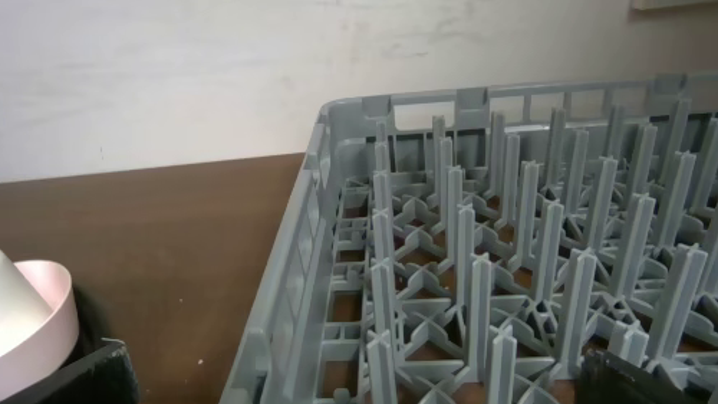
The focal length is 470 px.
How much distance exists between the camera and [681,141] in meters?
0.43

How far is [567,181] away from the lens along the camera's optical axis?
16.04 inches

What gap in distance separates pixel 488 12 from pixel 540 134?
0.17 m

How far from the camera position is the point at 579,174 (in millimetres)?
402

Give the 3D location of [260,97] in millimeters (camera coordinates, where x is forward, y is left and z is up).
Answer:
(592, 126, 134)

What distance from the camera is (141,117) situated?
60.4cm

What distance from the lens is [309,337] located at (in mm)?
273

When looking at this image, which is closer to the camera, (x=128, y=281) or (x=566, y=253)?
(x=566, y=253)

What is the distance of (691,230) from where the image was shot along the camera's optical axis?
0.37m

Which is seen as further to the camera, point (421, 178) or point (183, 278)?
point (421, 178)

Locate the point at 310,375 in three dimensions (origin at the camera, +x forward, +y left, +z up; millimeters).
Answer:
(269, 28, -100)

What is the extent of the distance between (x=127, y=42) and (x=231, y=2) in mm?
140

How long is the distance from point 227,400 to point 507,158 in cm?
33.4

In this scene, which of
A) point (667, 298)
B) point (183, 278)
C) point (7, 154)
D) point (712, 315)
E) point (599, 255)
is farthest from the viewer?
point (7, 154)

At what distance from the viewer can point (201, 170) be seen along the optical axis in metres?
0.61

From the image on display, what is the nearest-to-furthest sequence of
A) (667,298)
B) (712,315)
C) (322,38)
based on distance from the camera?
(667,298), (712,315), (322,38)

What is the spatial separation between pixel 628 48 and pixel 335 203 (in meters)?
0.42

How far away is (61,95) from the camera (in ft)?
1.93

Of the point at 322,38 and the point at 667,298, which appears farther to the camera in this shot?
the point at 322,38

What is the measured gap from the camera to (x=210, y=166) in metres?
0.63

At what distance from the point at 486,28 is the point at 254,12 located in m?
0.27

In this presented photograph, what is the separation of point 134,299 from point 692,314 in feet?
1.36

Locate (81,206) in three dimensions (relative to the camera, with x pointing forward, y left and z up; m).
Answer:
(0.558, 0.337, -0.005)
